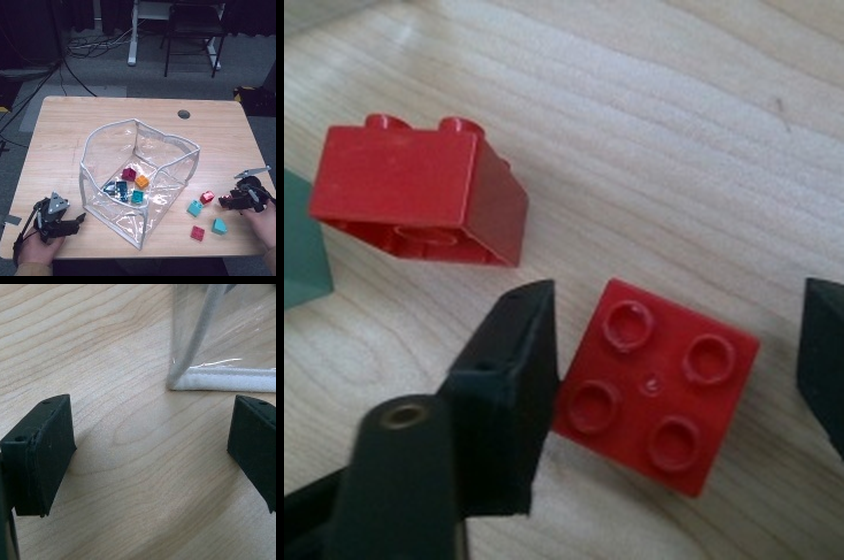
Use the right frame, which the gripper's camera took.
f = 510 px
### distance from camera to point (779, 153)?
A) 3 inches
B) 5 inches
B

### How far into the scene is the small red four-stud brick at (658, 386), counting from the camera?
A) 4 inches
B) 6 inches
A

### Along the viewing direction, how far away is point (299, 250)?
A) 9 inches
B) 5 inches
B

### Report the depth value at point (508, 223).
A) 5 inches
B) 9 inches
C) 2 inches
D) 1 inch
A

### Estimate the distance between the camera and point (339, 26).
A) 13 inches
B) 1 inch
C) 3 inches
D) 6 inches
D

### What is the depth value of point (369, 325)?
A) 3 inches
B) 5 inches
B

### What is the depth value of point (532, 108)?
A) 5 inches
B) 10 inches
C) 1 inch
D) 3 inches
A

